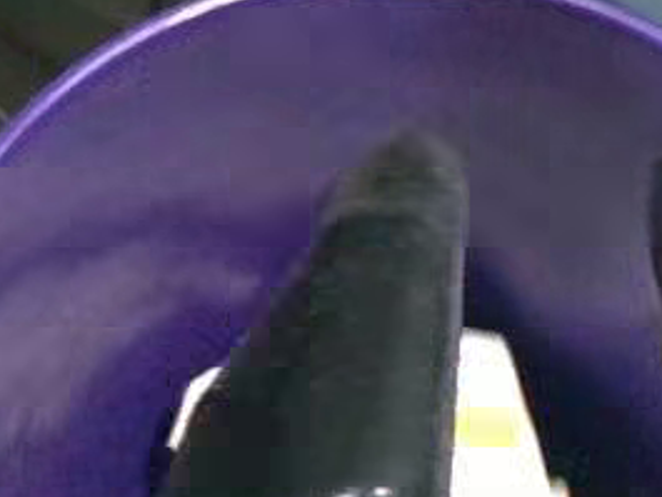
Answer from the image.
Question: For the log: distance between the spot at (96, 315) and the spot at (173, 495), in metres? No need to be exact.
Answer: about 0.30 metres

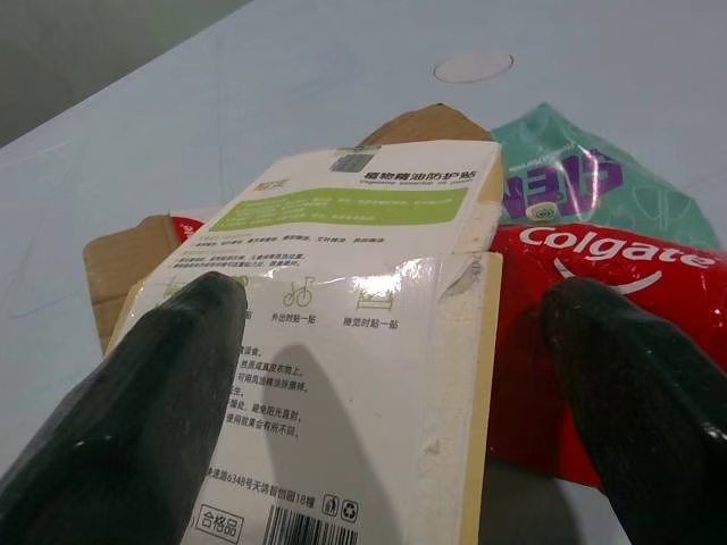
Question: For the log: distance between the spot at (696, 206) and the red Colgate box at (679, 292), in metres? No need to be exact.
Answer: about 0.08 metres

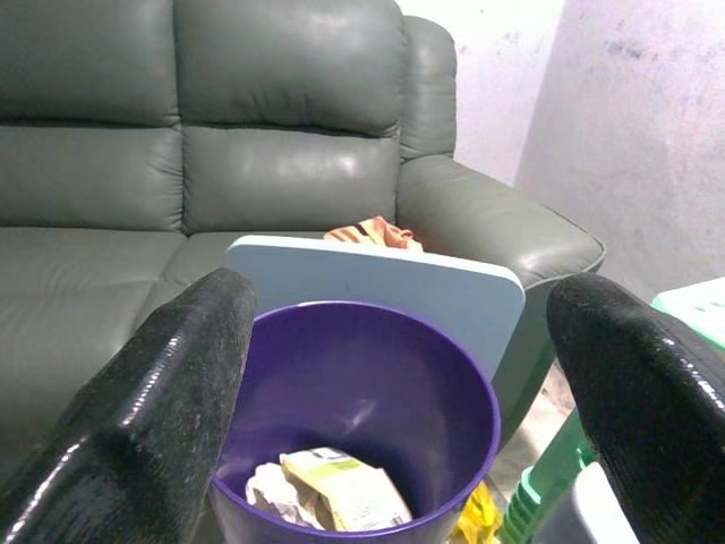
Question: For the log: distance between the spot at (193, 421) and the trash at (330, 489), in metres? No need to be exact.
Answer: about 0.55 metres

